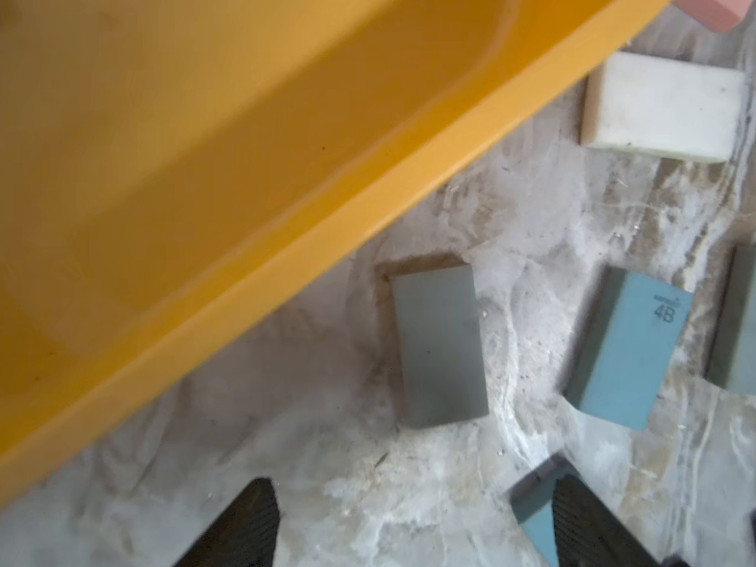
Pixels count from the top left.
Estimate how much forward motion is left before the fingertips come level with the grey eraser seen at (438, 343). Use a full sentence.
Depth-wise, along the approach, the grey eraser seen at (438, 343) lies in front of the fingers by 34 mm.
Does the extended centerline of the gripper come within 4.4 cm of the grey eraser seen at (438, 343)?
Yes
